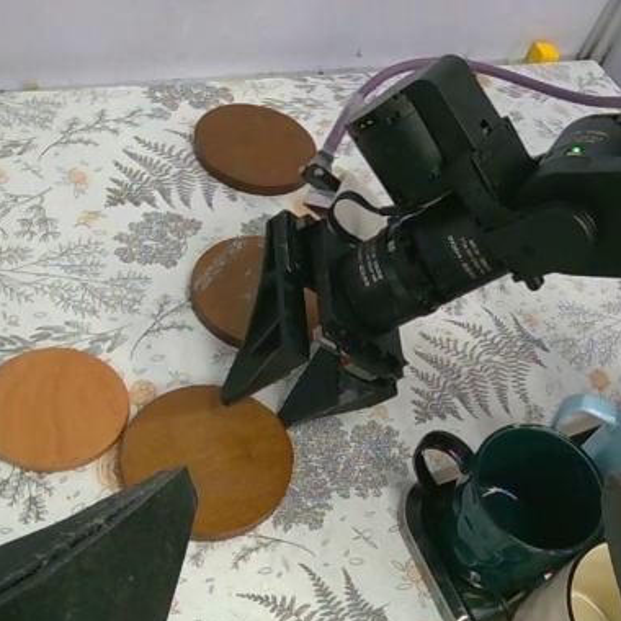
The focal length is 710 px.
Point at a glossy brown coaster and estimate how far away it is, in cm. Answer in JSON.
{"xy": [221, 440], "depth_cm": 46.4}
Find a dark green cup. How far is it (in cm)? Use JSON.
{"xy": [525, 546], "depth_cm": 40.4}
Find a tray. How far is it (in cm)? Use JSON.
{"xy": [456, 600], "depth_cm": 45.7}
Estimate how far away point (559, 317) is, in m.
0.64
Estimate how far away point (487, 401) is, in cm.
56.5
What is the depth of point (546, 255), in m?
0.35
